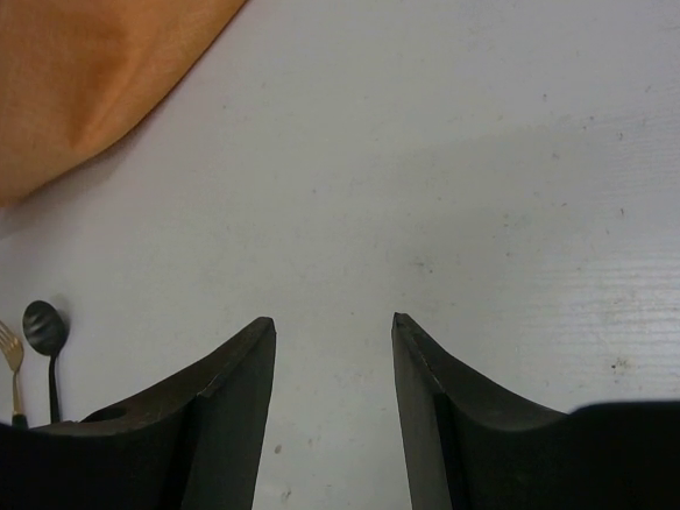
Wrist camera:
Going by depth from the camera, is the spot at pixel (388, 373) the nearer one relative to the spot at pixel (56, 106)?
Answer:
Yes.
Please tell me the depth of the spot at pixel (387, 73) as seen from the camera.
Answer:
Roughly 13.1 in.
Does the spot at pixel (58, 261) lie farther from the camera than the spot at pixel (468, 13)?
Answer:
Yes.
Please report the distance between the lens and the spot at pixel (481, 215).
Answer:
Roughly 10.6 in.
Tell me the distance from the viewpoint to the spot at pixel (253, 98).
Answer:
Roughly 15.6 in.
